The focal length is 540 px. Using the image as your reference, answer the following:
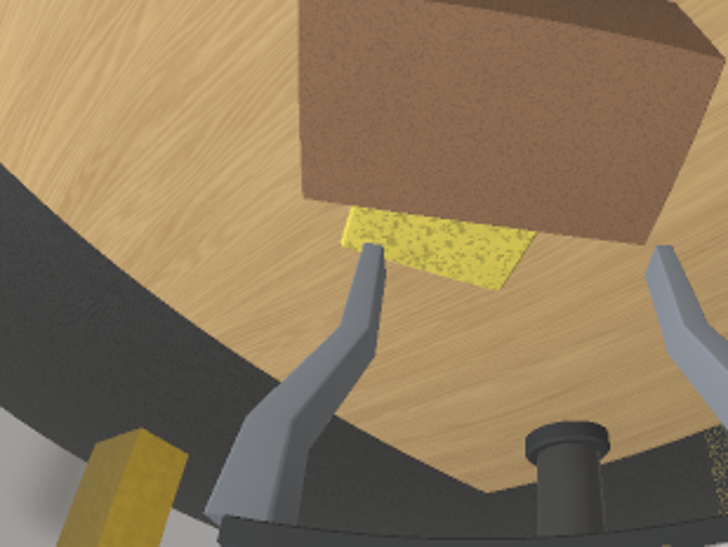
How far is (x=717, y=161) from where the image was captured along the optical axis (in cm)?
25.9

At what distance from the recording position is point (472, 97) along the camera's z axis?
0.191 m

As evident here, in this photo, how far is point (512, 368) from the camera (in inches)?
17.37

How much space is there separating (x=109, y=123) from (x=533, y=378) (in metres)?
0.390

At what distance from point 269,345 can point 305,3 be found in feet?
1.139

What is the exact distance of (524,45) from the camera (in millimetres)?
171

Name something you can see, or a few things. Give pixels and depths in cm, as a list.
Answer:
- box (495, 95): 18.9 cm

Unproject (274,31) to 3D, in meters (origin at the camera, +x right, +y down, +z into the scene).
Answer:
(-0.050, -0.123, 0.257)

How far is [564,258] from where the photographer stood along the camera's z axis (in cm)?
33.7

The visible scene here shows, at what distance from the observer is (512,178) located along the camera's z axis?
215mm

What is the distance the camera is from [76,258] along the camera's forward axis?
171.7 cm

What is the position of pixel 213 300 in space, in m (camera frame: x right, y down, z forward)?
(-0.127, 0.025, 0.443)

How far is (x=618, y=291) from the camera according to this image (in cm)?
35.2
